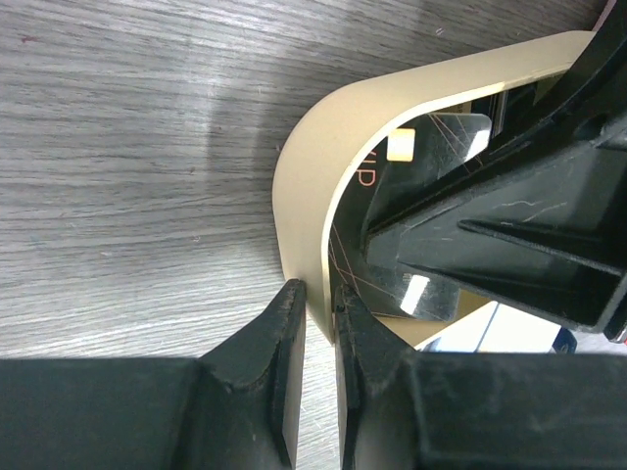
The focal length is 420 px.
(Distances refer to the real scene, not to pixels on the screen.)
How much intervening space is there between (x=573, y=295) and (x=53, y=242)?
0.166 meters

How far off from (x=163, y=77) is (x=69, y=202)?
0.145 feet

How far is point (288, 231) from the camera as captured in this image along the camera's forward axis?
14.0 centimetres

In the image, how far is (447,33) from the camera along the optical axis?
0.529ft

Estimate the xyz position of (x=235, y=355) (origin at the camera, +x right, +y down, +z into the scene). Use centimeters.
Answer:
(-1.5, 2.3, 8.0)

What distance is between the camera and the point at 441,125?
5.94 inches

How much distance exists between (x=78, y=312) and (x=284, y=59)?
105mm

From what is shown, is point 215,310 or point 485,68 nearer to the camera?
point 485,68

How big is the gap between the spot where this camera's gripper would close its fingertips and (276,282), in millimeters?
31

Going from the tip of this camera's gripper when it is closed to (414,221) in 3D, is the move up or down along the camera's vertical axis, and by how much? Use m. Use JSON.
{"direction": "up", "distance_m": 0.023}

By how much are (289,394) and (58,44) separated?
3.91 inches

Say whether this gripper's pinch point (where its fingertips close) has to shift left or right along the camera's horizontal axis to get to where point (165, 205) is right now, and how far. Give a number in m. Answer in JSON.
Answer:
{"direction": "left", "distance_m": 0.049}

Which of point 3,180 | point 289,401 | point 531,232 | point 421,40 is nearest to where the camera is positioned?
point 289,401

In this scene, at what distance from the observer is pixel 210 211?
0.478 feet

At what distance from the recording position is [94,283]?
13.6cm

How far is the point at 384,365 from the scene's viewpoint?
0.074m

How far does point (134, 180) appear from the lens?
0.128 m

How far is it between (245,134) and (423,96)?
0.057 metres

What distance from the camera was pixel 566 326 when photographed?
0.446ft

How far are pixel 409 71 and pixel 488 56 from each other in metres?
0.036

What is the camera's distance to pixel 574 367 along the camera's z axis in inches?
1.29

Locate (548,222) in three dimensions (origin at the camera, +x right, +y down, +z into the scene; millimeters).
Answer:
(75, -4, 132)

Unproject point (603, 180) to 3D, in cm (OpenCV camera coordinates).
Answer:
(8.5, -1.6, 12.1)

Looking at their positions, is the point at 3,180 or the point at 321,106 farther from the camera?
the point at 321,106

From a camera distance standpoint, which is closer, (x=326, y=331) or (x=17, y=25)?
(x=17, y=25)

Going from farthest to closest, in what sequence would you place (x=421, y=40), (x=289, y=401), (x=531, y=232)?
(x=421, y=40) → (x=531, y=232) → (x=289, y=401)

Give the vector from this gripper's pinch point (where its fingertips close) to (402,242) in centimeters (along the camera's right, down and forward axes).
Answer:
(3.0, -1.6, -0.2)
